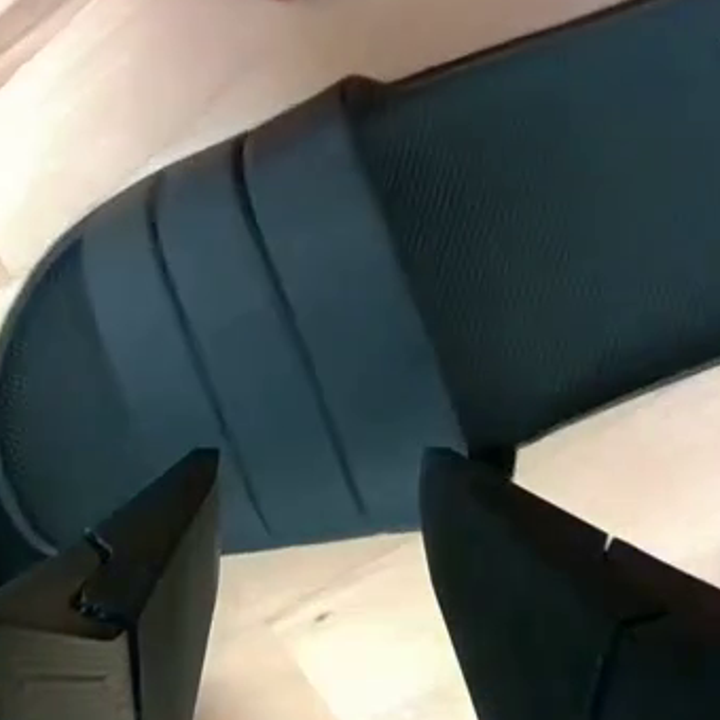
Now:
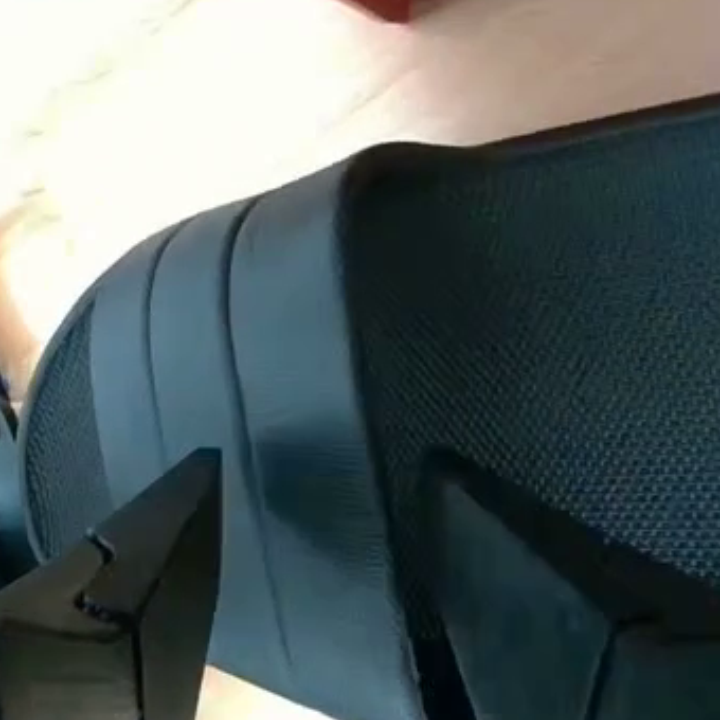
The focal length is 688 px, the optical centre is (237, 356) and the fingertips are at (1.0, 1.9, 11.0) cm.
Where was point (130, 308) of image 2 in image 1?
[134, 244]
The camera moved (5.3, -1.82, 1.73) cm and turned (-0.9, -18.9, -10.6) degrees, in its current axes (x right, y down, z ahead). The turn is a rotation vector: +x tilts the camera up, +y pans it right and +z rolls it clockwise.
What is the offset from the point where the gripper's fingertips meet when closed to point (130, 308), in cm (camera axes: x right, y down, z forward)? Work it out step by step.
Match in image 1: (134, 244)
Lens distortion: small
Without the rotation = (134, 244) rotated by (0.9, 18.9, 10.6) degrees = (386, 236)
Shift in x = 386 − 130 = 256 px
Pixels from centre = 386 − 237 = 149 px
Depth = (focal length × move right − pixels from centre × move ahead) / shift = (688 × 5.3 − 149 × 1.73) / 256 = (3646.4 − 257.77) / 256 = 3388.63 / 256 = 13.2 cm
Right of the camera = (x − centre x) × depth / focal length = (130 − 237) × 13.2 / 688 = -2.1 cm
Down from the camera = (y − centre y) × depth / focal length = (308 − 356) × 13.2 / 688 = -0.9 cm
From the fingertips = (right, down, depth) − fingertips = (-2.1, -0.9, 13.2) − (1.0, 1.9, 11.0) = (-3.1, -2.8, 2.2) cm
Between the fingers? no
